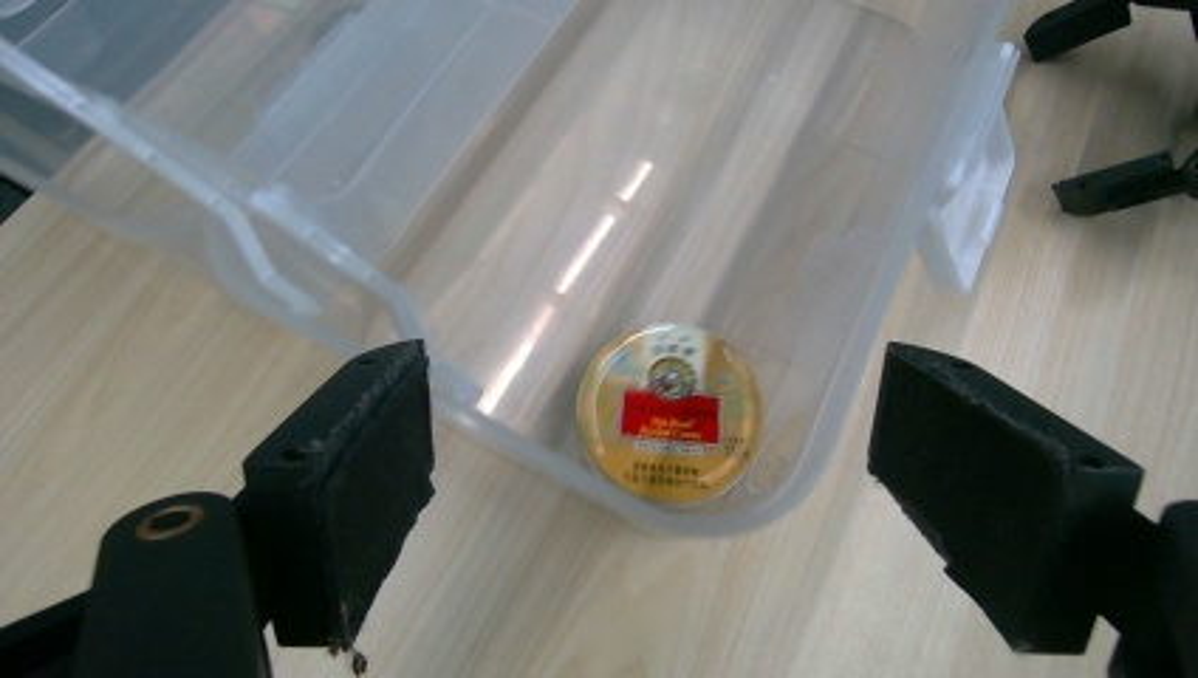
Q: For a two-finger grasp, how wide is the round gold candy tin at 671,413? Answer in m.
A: roughly 0.070 meters
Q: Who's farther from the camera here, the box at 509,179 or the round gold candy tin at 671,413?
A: Farther: the box
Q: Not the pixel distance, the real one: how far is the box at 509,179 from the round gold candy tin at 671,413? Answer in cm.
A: It comes to 14.8 centimeters.
